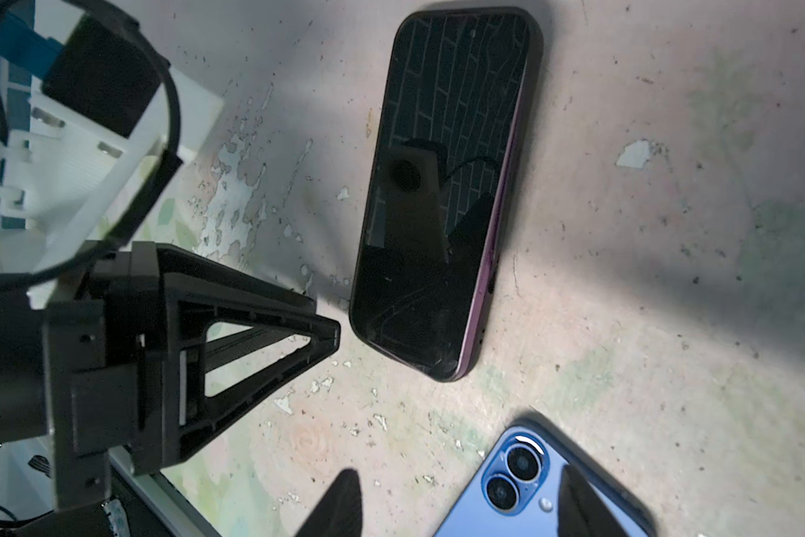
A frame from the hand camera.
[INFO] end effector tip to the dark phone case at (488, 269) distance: 9.2 cm
